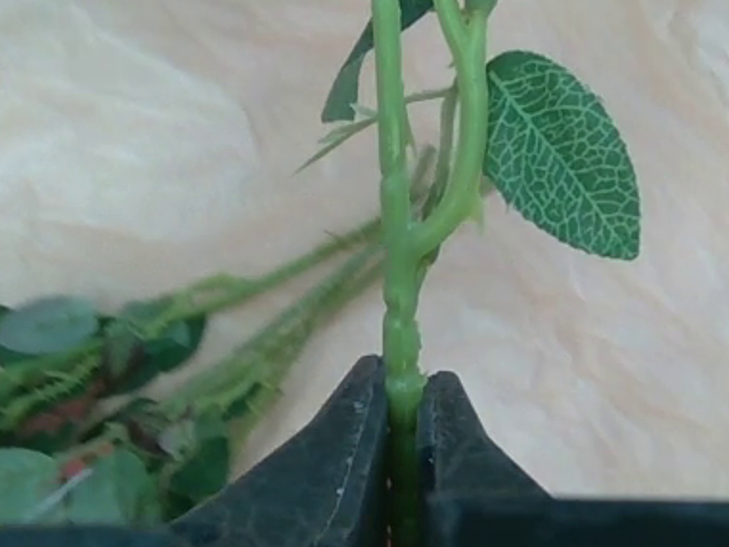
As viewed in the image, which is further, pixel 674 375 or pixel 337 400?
pixel 674 375

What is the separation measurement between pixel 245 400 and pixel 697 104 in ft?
1.026

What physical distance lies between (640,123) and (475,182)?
383 mm

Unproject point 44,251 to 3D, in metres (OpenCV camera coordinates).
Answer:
(-0.144, -0.010, 0.387)

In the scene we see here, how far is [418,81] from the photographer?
44.1 centimetres

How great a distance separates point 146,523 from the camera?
0.287m

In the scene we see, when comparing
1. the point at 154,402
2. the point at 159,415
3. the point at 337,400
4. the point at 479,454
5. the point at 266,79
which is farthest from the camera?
the point at 266,79

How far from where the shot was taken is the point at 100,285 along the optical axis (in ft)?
1.253

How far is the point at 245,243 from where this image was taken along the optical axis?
39.8 cm

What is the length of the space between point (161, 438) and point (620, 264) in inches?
9.62

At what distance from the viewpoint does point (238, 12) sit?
444 mm

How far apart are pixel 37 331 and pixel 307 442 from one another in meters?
0.260

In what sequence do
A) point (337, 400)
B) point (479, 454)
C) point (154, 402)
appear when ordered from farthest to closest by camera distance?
1. point (154, 402)
2. point (337, 400)
3. point (479, 454)

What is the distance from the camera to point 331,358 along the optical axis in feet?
1.244

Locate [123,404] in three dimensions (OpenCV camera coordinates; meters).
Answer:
(-0.099, 0.054, 0.349)

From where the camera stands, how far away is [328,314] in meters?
0.380

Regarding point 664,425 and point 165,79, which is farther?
point 165,79

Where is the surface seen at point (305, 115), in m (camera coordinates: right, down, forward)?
(-0.029, -0.081, 0.426)

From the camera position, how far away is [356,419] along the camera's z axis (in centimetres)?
11.0

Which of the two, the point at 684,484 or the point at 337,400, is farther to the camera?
the point at 684,484

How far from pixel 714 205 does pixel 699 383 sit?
10.8cm

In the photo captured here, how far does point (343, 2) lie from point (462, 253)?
163mm

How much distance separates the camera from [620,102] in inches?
18.22
